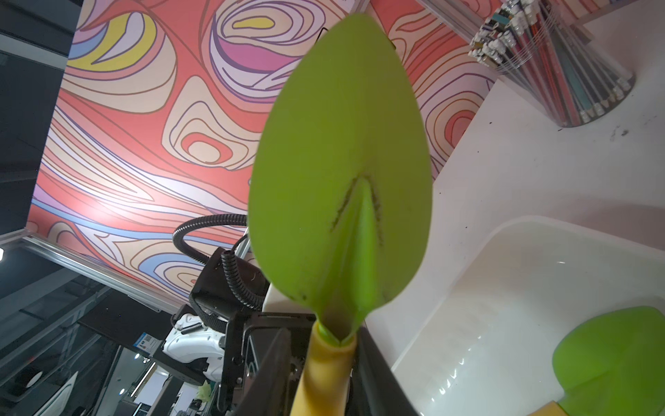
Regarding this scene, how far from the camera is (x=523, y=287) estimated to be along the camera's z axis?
0.300 m

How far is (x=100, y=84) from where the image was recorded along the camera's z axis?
0.569 meters

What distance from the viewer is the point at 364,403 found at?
68 mm

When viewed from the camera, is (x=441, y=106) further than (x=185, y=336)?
Yes

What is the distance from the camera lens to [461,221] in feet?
1.499

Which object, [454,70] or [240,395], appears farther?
[454,70]

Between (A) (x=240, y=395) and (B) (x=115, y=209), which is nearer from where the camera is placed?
(A) (x=240, y=395)

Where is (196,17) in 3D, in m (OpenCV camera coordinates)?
(-0.295, -0.422, 0.553)

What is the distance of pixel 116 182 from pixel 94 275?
0.850 ft

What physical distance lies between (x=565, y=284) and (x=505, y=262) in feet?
0.182

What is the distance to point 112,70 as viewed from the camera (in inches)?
22.24

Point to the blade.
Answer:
(341, 162)

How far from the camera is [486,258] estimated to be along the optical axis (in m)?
0.298

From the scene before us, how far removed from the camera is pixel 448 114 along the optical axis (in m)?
0.632

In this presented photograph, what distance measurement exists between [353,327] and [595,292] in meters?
0.316

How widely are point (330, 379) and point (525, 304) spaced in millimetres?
332

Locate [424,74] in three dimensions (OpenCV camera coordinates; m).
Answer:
(0.271, -0.324, 0.608)

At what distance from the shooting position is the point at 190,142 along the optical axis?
0.611 meters
